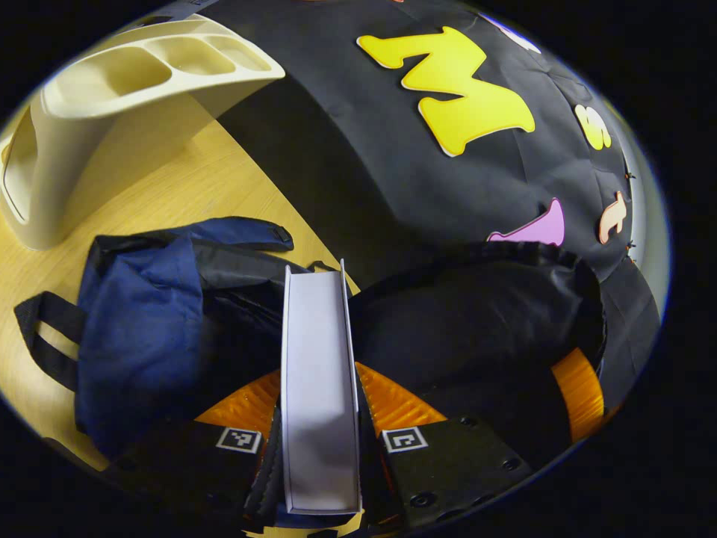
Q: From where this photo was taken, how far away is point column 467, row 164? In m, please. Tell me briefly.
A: The range from the camera to point column 467, row 164 is 0.411 m.
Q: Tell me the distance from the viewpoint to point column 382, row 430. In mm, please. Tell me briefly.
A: In camera coordinates, point column 382, row 430 has a depth of 74 mm.
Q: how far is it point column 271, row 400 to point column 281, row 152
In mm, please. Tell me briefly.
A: Point column 271, row 400 and point column 281, row 152 sit about 446 mm from each other.
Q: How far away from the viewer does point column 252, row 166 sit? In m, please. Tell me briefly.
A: Point column 252, row 166 has a depth from the camera of 0.379 m.
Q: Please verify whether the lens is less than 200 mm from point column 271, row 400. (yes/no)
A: Yes
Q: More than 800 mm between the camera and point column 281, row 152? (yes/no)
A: No
